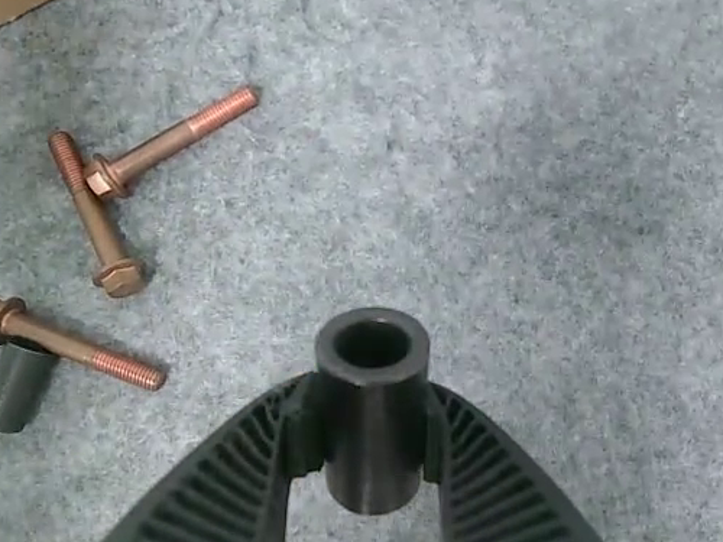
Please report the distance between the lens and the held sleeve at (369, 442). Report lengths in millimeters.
114mm.

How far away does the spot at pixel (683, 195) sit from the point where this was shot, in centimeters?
25.7cm.

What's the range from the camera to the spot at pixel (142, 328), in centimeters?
27.6cm.

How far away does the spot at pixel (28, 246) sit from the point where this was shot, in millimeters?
286mm.

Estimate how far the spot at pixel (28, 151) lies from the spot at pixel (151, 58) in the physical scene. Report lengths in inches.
2.6in.

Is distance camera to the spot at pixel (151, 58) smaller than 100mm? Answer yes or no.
No.

